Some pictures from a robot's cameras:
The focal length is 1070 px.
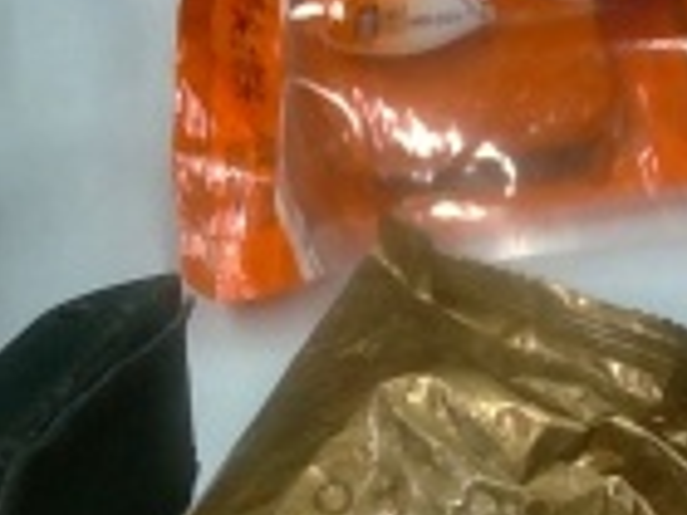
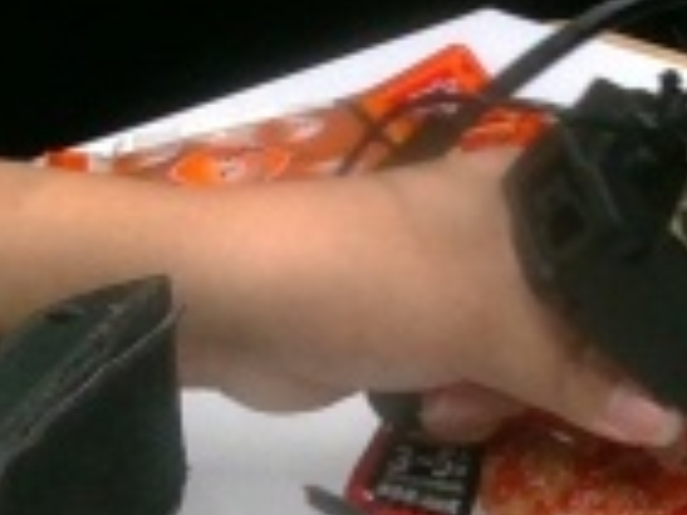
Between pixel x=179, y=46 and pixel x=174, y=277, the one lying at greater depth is pixel x=179, y=46.
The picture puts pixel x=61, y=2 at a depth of 52 inches.
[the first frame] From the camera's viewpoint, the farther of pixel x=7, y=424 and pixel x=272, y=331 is pixel x=272, y=331.
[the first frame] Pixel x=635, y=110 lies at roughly 8 inches from the camera.
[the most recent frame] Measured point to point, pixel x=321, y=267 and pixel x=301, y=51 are 50 inches apart.
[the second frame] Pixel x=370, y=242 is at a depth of 10 inches.
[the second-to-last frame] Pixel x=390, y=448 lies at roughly 6 inches from the camera.
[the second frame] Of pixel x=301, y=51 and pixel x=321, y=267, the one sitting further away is pixel x=301, y=51.
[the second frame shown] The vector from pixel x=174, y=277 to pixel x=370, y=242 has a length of 2 inches.
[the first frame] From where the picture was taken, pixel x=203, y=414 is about 8 inches away.
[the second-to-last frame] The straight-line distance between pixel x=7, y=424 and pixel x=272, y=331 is 6 inches.
